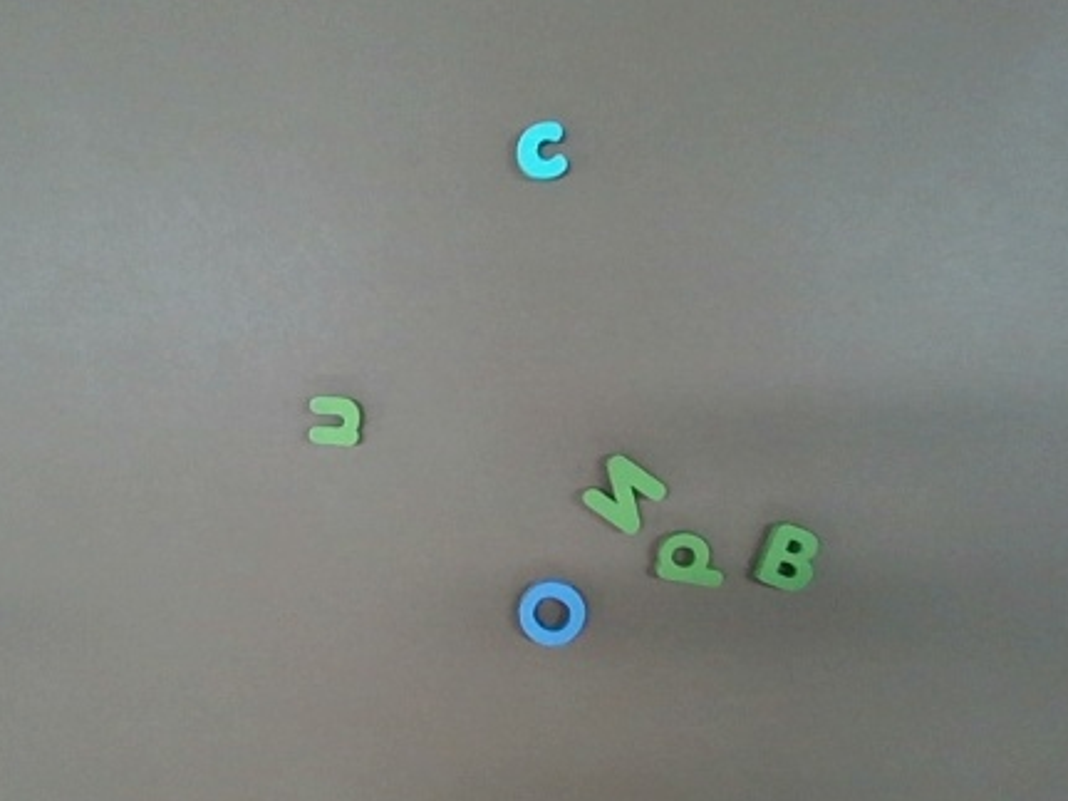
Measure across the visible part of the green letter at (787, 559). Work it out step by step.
True size ≈ 3.3 cm
Edge pixels: (778, 589), (799, 525)
Apparent size = sqrt((799 - 778)^2 + (589 - 525)^2) = 67 px
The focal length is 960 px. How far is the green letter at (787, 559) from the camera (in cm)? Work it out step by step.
Distance = focal length * true size / apparent size = 960 * 3.3 / 67 = 47.3 cm
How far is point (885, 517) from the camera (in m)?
0.473
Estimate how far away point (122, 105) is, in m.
0.453
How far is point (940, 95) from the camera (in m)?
0.438
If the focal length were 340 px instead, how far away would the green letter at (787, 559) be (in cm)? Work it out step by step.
Distance = focal length * true size / apparent size = 340 * 3.3 / 67 = 16.7 cm
